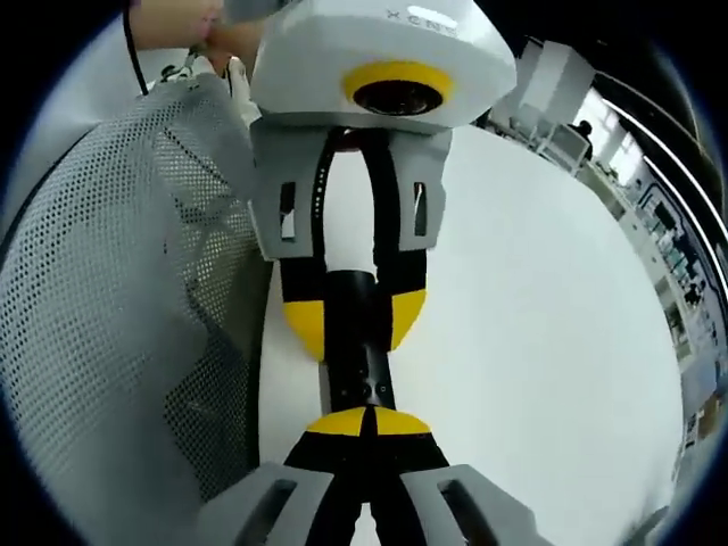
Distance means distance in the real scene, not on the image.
- distance between the spot at <534, 290> and the spot at <498, 112>: 330cm
- range to the spot at <498, 112>: 207cm
- depth reading for the spot at <534, 290>: 22cm
- dist the spot at <521, 420> to the spot at <486, 350>: 7cm
- direct distance the spot at <290, 463>–the spot at <494, 388>: 16cm
- the spot at <461, 336> observed depth: 18cm
- the spot at <521, 420> camera depth: 14cm
- the spot at <290, 463> observed depth: 6cm
